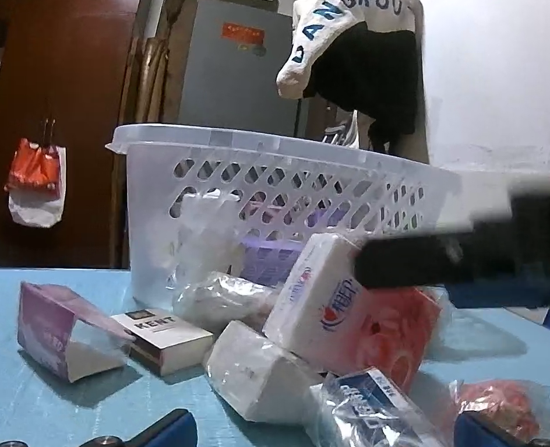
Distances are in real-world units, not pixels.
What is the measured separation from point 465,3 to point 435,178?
1.158 m

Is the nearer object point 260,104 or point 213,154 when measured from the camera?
point 213,154

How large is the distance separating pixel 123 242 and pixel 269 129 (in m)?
1.156

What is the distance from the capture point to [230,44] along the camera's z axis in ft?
8.767

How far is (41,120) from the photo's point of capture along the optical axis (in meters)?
2.162

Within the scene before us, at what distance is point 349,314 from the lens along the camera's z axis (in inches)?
7.35

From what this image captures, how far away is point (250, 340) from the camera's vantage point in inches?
7.33

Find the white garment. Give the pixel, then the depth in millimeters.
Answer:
(354, 21), 1247 millimeters

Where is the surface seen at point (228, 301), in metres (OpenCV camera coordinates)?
(-0.026, 0.043, 0.241)

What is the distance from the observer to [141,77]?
8.524 feet

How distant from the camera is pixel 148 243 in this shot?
306 millimetres

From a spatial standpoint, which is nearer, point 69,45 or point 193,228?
point 193,228

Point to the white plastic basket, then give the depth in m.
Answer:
[267,184], 0.306 m

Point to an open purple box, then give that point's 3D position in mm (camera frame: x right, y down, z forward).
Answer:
(57, 338), at (-100, 47, 175)

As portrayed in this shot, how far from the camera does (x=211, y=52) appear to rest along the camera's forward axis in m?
2.645

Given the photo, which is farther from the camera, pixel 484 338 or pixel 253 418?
pixel 484 338

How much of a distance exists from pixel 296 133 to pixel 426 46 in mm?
1571

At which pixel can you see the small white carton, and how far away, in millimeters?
(162, 335), 219 millimeters

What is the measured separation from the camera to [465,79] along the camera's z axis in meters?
1.161

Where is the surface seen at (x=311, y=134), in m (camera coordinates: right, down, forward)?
(0.228, -0.582, 2.803)

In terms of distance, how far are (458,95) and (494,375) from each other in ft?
3.725
